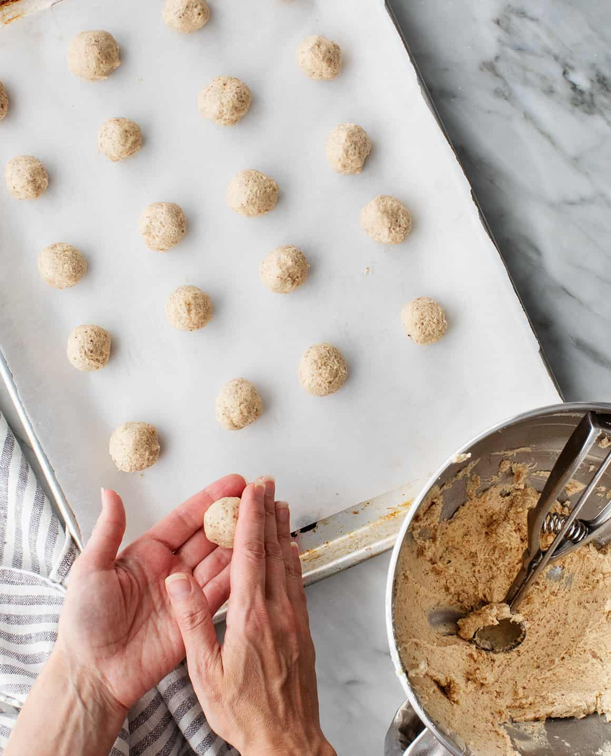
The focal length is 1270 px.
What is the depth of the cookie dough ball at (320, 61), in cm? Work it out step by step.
Opposite edges: (297, 58), (342, 58)
Real span ≈ 2.9 cm
Span in the image = 342 - 297 = 45 px
Distance = focal length · real span / span in the image = 1270 · 2.9 / 45 = 81.8 cm
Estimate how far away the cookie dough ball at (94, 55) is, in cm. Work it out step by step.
Opposite edges: (67, 55), (120, 55)
Real span ≈ 3.3 cm
Span in the image = 120 - 67 = 53 px
Distance = focal length · real span / span in the image = 1270 · 3.3 / 53 = 79.1 cm
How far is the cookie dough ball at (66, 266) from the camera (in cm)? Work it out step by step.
Opposite edges: (38, 266), (88, 266)
Real span ≈ 3.1 cm
Span in the image = 88 - 38 = 50 px
Distance = focal length · real span / span in the image = 1270 · 3.1 / 50 = 78.7 cm
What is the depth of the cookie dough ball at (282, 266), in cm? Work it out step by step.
Opposite edges: (260, 269), (309, 269)
Real span ≈ 3.1 cm
Span in the image = 309 - 260 = 49 px
Distance = focal length · real span / span in the image = 1270 · 3.1 / 49 = 80.3 cm
